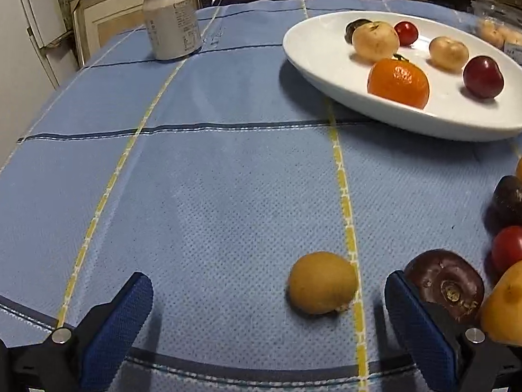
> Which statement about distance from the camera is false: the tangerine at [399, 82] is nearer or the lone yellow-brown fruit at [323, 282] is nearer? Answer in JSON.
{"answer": "the tangerine is nearer"}
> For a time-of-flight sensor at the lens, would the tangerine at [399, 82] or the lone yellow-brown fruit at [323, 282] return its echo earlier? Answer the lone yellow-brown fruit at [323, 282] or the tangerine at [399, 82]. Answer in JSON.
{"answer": "the lone yellow-brown fruit"}
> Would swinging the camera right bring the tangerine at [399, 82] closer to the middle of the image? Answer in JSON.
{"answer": "yes"}
